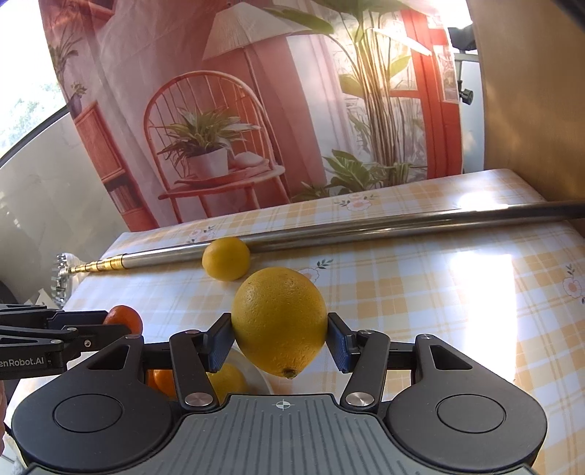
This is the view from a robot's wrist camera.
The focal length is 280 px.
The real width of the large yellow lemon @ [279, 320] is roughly 5 centimetres.
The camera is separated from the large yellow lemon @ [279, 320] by 12 centimetres.
